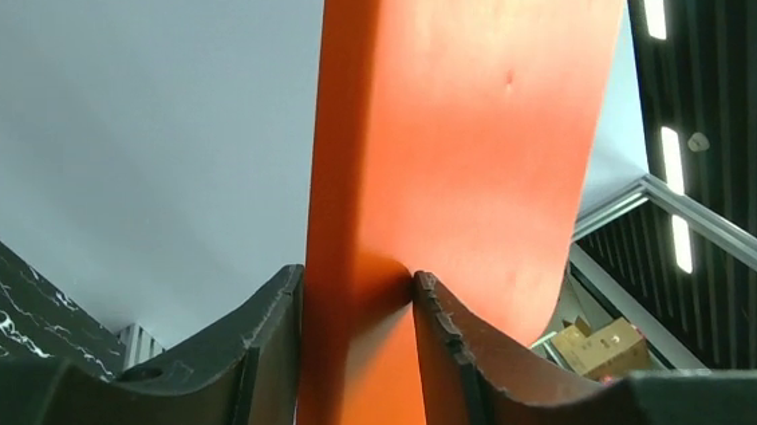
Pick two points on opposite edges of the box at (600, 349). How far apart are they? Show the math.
True size ≈ 60.0 cm
Endpoints: (560, 354), (645, 344)
Size in the image = √((645 − 560)² + (354 − 344)²) = 86 px
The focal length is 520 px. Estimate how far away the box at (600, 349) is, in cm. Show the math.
Depth = focal length × true size ÷ size in the image = 520 × 60.0 ÷ 86 = 362.8 cm
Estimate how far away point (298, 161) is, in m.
0.791
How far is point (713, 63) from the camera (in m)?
2.351
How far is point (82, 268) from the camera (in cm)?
77.5
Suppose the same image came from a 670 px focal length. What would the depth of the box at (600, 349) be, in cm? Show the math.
Depth = focal length × true size ÷ size in the image = 670 × 60.0 ÷ 86 = 467.4 cm
